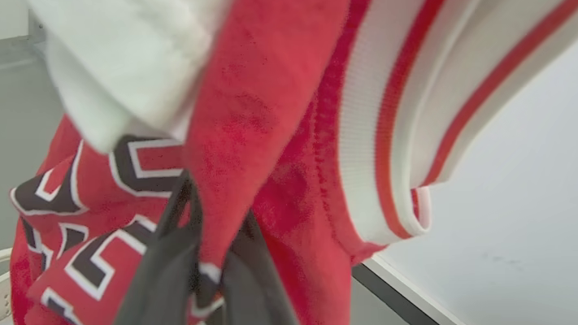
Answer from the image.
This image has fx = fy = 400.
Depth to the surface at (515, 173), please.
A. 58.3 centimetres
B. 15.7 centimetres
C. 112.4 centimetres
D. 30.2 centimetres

A.

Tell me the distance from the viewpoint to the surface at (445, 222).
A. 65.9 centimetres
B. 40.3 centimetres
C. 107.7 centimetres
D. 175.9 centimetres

A.

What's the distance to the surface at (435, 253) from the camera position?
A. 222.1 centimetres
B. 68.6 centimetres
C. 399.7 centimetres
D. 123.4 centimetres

B.

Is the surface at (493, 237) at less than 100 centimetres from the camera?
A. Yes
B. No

A.

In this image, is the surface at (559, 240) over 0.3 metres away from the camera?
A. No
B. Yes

B.

